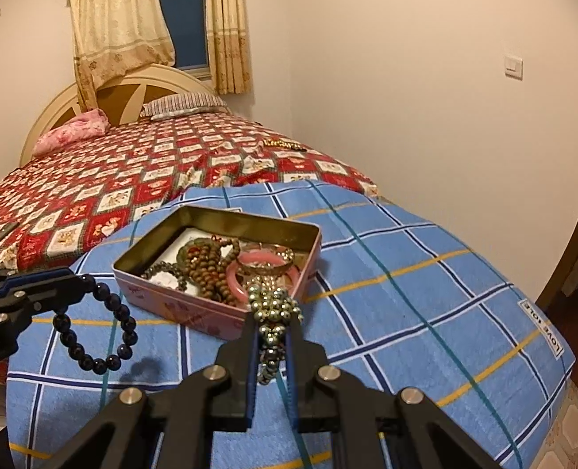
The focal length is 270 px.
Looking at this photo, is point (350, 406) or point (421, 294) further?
point (421, 294)

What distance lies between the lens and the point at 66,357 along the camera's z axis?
179mm

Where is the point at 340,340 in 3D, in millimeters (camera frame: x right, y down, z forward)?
(48, 95, 231)

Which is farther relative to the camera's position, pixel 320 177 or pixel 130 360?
pixel 320 177

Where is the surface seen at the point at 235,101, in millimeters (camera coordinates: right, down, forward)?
(-457, -1208, 2203)

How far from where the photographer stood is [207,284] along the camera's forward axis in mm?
244

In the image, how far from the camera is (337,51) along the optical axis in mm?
1583

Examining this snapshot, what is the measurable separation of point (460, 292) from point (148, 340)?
0.341 metres

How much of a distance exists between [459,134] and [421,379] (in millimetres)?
1240

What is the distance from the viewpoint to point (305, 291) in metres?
0.263

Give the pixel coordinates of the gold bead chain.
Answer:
(275, 305)

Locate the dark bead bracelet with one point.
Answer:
(98, 327)

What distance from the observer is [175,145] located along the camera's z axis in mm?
914

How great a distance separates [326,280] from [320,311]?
0.155 ft

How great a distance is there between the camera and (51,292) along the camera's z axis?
0.110m

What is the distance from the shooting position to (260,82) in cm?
220.4

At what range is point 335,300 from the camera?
10.76 inches

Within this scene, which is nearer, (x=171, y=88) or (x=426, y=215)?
(x=426, y=215)

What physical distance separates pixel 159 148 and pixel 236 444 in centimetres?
99.4
